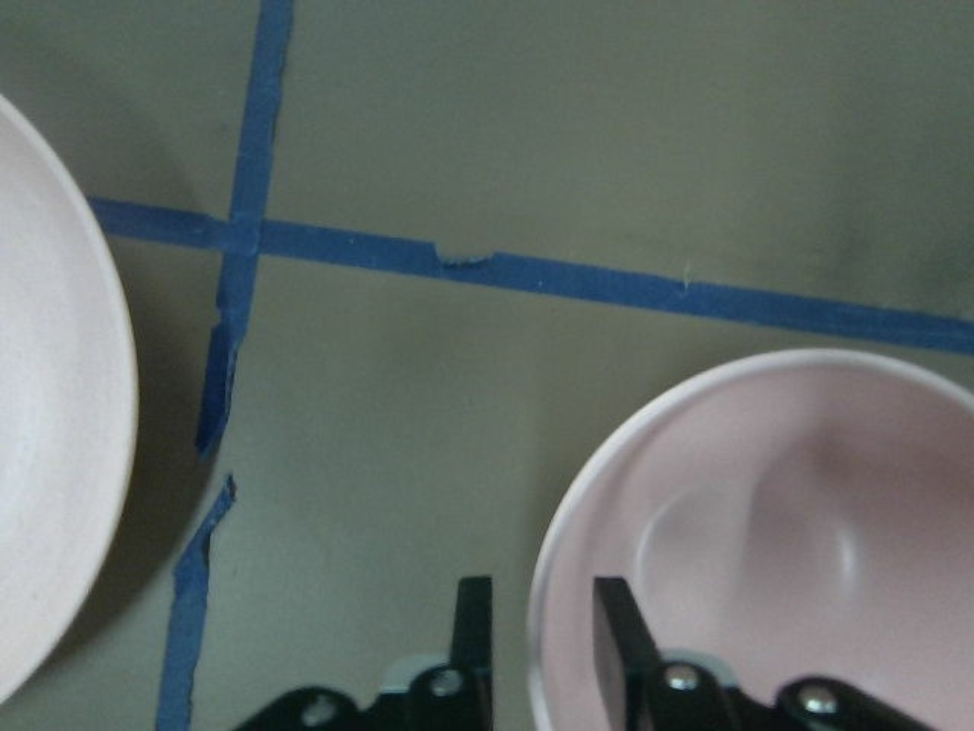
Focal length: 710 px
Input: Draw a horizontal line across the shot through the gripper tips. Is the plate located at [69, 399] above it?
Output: yes
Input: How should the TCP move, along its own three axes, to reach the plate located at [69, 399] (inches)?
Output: left 5.0, up 1.8 and forward 1.3
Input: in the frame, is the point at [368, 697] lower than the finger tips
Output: yes
